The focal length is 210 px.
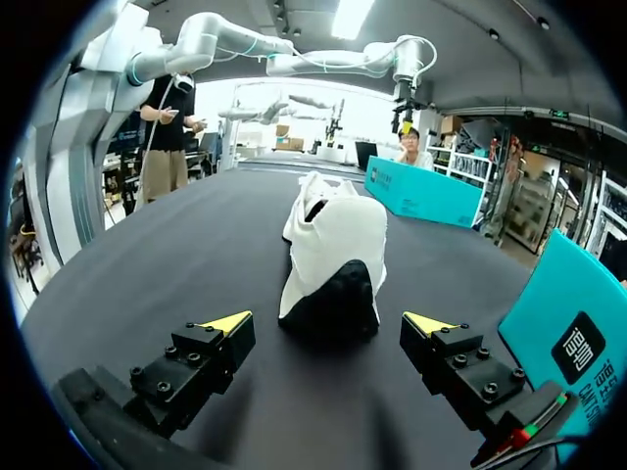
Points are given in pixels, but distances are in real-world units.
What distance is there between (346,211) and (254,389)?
137 millimetres

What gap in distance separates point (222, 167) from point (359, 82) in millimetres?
3878

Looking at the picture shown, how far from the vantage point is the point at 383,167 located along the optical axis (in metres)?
0.64

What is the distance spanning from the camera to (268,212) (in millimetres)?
411

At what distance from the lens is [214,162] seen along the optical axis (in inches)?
86.84

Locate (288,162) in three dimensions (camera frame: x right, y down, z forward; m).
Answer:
(-0.303, -0.592, 1.446)

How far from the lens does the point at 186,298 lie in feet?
0.55

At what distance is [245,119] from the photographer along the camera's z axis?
1673 mm

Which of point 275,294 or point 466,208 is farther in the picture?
point 466,208

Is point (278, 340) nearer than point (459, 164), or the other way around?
point (278, 340)

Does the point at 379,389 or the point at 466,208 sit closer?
the point at 379,389

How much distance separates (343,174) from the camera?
1.28 metres

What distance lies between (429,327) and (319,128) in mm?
4636

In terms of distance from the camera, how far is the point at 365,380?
12.7cm

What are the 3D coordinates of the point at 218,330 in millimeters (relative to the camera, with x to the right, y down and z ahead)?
(-49, 40, 76)

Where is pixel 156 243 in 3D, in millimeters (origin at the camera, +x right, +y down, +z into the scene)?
(-266, 4, 235)

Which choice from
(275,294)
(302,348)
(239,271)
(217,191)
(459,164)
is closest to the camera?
(302,348)

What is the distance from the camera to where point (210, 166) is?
85.38 inches

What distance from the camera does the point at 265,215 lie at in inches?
15.36

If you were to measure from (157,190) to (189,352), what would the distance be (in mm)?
1382

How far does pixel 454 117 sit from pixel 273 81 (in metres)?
4.23

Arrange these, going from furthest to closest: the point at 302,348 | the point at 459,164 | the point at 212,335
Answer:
the point at 459,164 → the point at 302,348 → the point at 212,335

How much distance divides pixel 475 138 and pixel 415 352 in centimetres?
377.1
